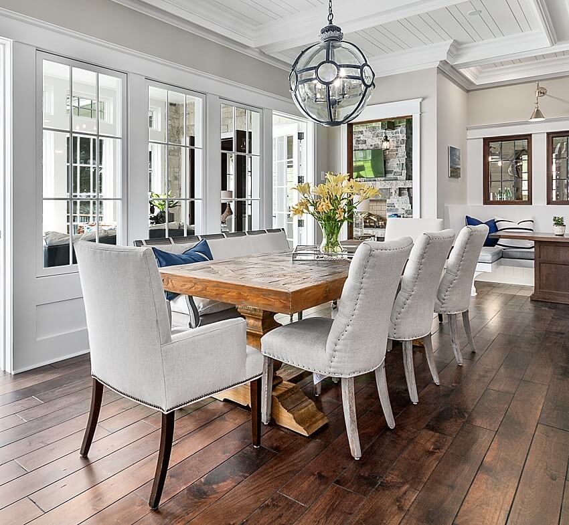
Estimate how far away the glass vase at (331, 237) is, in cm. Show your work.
Edges: (331, 221), (331, 253)
Actual span ≈ 20.6 cm
Span in the image = 253 − 221 = 32 px
Focal length ≈ 470 px
Depth = focal length × actual span / span in the image = 470 × 20.6 / 32 = 302.6 cm
